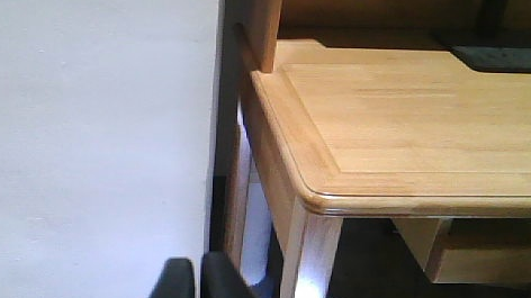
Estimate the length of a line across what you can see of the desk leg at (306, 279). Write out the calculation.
True span ≈ 5.0 cm
Edges: (282, 274), (327, 284)
Apparent span = √((327 − 282)² + (284 − 274)²) = 46 px
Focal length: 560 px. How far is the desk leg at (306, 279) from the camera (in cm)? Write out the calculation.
Depth = focal length × true span ÷ apparent span = 560 × 5.0 ÷ 46 = 60.9 cm
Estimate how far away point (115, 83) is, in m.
0.74
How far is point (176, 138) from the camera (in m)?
0.79
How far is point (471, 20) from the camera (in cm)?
95.9
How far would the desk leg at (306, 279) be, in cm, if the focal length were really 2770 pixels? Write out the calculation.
Depth = focal length × true span ÷ apparent span = 2770 × 5.0 ÷ 46 = 301.1 cm
